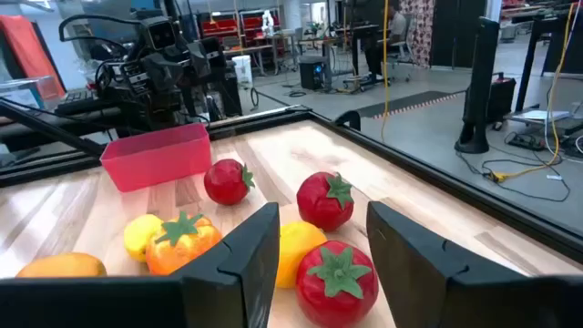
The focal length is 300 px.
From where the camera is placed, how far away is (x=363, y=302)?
0.201 metres

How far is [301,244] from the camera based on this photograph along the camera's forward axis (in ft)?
0.893

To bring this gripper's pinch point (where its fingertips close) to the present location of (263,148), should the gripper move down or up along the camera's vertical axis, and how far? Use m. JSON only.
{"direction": "up", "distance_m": 0.057}

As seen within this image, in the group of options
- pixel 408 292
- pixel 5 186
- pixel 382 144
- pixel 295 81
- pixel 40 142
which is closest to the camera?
pixel 408 292

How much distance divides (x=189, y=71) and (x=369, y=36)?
4845 millimetres

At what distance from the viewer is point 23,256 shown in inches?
14.76

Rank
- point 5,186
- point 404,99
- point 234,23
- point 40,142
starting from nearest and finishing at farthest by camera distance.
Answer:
1. point 5,186
2. point 40,142
3. point 404,99
4. point 234,23

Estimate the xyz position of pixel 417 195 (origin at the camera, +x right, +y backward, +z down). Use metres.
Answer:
(0.171, -0.408, 0.040)

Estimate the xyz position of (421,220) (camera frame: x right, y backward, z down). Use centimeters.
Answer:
(15.5, -35.9, 6.5)

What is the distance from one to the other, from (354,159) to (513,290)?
1.643 feet

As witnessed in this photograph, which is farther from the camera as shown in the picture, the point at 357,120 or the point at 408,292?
the point at 357,120

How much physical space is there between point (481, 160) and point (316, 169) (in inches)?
97.56

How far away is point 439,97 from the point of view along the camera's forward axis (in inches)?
167.29

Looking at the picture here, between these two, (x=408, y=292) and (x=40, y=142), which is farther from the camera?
(x=40, y=142)

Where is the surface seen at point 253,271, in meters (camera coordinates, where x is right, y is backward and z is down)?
(-0.010, -0.069, 0.025)

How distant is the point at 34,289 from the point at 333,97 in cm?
487.6

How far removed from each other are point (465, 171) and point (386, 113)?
160.4cm

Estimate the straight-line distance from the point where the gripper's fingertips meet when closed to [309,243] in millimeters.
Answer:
174

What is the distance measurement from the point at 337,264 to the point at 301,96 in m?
4.934

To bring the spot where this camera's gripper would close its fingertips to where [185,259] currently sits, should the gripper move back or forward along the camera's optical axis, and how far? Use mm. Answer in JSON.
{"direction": "forward", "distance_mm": 161}

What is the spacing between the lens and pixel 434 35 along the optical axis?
535.3 cm

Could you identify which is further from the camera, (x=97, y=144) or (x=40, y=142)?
(x=40, y=142)

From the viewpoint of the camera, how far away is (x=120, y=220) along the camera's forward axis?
0.432 m

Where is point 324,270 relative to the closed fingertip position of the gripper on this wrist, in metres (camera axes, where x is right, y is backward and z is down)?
(0.011, -0.104, 0.056)

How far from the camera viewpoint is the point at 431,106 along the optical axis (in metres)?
4.002

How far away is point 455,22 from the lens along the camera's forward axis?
5.160 meters

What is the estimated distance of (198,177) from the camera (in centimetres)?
54.4
